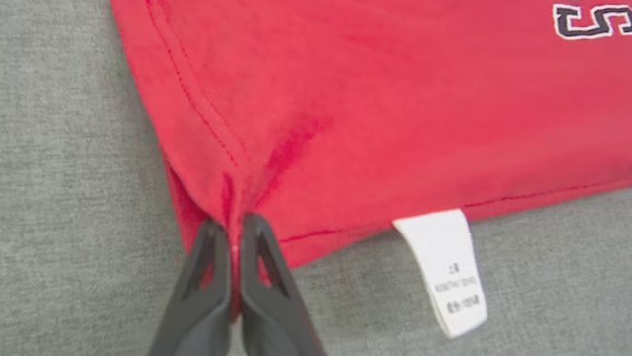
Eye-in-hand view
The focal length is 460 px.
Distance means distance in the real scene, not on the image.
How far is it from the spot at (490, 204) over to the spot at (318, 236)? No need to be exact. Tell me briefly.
Close to 8 cm.

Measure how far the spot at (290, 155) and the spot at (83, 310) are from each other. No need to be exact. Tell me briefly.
8 cm or so.

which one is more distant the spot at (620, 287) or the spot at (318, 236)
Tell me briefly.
Probably the spot at (620, 287).

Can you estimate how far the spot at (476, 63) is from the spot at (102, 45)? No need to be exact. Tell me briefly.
I'd say 16 cm.

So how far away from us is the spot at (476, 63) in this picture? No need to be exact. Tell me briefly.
Depth: 21 cm.

